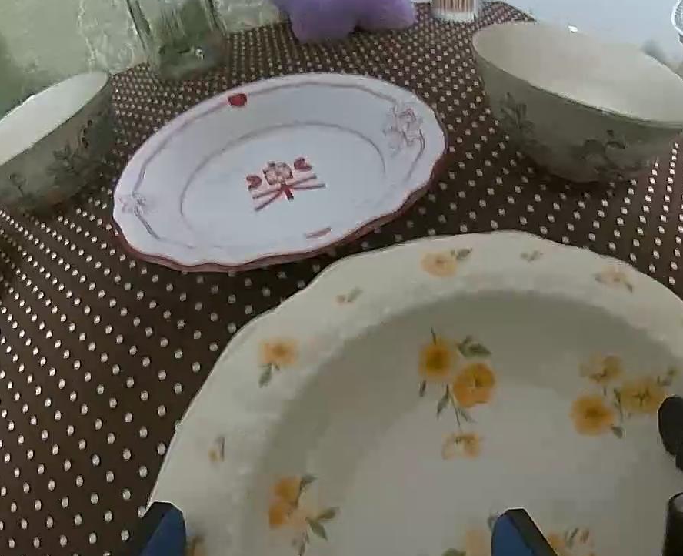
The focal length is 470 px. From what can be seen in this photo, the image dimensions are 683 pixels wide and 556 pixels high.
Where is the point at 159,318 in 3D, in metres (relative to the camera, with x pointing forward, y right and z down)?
(0.207, -0.084, 0.016)

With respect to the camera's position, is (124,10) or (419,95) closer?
(419,95)

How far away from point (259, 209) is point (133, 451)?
0.13 metres

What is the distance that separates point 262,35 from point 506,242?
41.1 cm

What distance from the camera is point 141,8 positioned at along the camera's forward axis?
33.2 cm

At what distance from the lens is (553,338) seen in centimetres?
14.4

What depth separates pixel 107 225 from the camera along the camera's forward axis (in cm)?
26.5

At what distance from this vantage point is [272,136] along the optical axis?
0.919ft

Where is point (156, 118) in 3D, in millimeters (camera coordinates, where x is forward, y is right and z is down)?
(355, -149, -138)

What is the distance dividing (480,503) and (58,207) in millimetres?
322

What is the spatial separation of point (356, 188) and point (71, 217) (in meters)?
0.19

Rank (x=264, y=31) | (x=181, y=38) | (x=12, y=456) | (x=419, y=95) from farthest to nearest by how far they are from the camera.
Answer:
(x=264, y=31) > (x=181, y=38) > (x=419, y=95) > (x=12, y=456)

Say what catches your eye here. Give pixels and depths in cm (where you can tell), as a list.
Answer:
- brown polka-dot tablecloth [39,401]: 18.5 cm
- large bowl [585,101]
- glass jar [170,20]
- red motif [281,178]: 25.4 cm

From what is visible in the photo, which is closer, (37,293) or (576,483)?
(576,483)

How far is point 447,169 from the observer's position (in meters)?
0.25

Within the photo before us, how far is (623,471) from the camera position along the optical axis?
0.398 ft

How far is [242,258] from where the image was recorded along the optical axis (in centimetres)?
17.8

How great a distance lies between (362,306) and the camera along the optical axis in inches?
5.77
